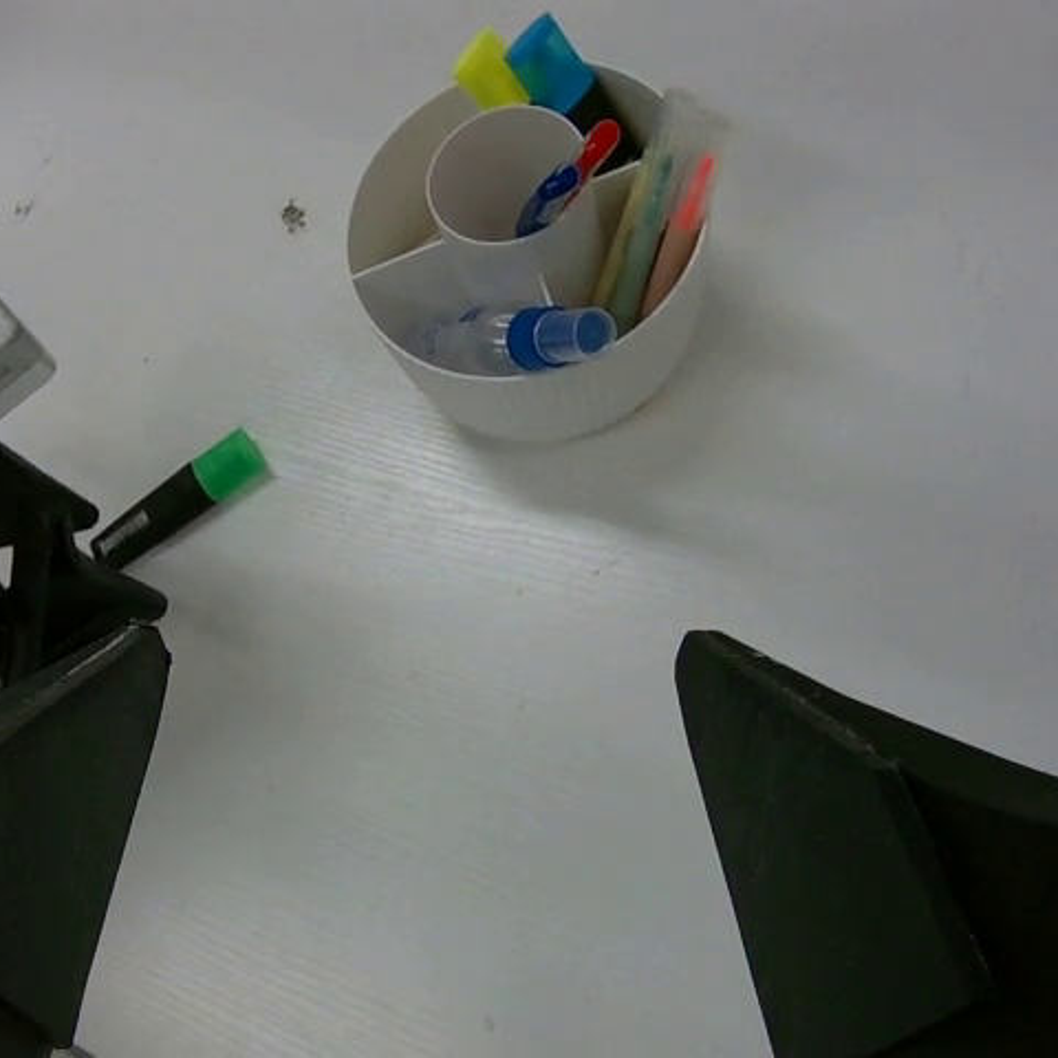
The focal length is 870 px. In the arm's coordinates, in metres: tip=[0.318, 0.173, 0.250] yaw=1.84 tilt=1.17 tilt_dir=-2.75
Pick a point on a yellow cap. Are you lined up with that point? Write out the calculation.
Yellow cap: at (483, 71)
Going straight down, the gripper lands at: (580, 733)
Offset right in the picture: about -0.012 m
Offset up in the picture: about 0.255 m
Picture right, in the arm's axes = (cos(yaw), sin(yaw)) = (cos(1.84), sin(1.84)) = (-0.266, 0.964)
Picture up, in the arm's axes = (-sin(yaw), cos(yaw)) = (-0.964, -0.266)
Move = offset right * picture right + offset up * picture up = -0.012 * (-0.266, 0.964) + 0.255 * (-0.964, -0.266) = (-0.243, -0.079) m
Goal = tip + move = (0.318, 0.173) + (-0.243, -0.079) = (0.075, 0.094) m
Distance to move = sqrt((-0.243)^2 + (-0.079)^2) = 0.256 m
Lined up (within 0.02 m)? 0.256 >= 0.02, so no
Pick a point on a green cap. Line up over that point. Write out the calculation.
Green cap: at (234, 461)
Going straight down, the gripper lands at: (580, 733)
Offset right in the picture: about -0.168 m
Offset up in the picture: about 0.140 m
Picture right, in the arm's axes = (cos(yaw), sin(yaw)) = (cos(1.84), sin(1.84)) = (-0.266, 0.964)
Picture up, in the arm's axes = (-sin(yaw), cos(yaw)) = (-0.964, -0.266)
Move = offset right * picture right + offset up * picture up = -0.168 * (-0.266, 0.964) + 0.140 * (-0.964, -0.266) = (-0.090, -0.199) m
Goal = tip + move = (0.318, 0.173) + (-0.090, -0.199) = (0.228, -0.026) m
Distance to move = sqrt((-0.090)^2 + (-0.199)^2) = 0.218 m
Lined up already (within 0.02 m)? 0.218 >= 0.02, so no
